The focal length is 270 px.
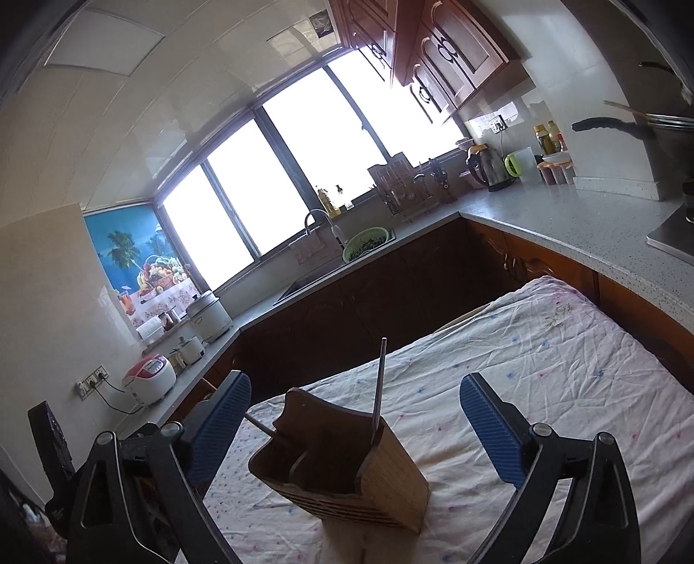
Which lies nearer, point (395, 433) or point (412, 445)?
point (412, 445)

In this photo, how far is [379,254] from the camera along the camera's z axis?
4.307 feet

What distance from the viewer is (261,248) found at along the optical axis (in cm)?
218.4

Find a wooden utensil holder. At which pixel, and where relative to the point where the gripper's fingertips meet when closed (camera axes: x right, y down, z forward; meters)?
(343, 460), offset (-0.010, 0.120, 0.094)

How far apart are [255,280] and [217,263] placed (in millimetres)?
523

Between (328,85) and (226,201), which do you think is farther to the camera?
(226,201)

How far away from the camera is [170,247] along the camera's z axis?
2.089m

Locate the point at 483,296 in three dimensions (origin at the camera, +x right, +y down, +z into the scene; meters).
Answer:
(0.702, -0.008, 1.313)

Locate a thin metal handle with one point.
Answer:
(380,382)

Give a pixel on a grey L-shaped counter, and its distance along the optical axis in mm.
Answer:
[564,217], 496 mm

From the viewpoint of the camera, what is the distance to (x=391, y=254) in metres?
1.306

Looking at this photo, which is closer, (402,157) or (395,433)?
(395,433)

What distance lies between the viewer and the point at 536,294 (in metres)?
0.422

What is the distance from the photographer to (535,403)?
0.256 metres

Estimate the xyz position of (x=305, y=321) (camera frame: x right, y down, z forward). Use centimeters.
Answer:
(-26.7, 13.5, 149.9)

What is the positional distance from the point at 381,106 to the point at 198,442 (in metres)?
2.204

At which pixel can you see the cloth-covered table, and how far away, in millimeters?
(564,369), 262 millimeters

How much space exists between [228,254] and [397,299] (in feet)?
5.381

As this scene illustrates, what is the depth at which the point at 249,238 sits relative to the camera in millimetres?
2142

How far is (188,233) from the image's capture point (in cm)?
217.5

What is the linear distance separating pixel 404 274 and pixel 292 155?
135.6 cm
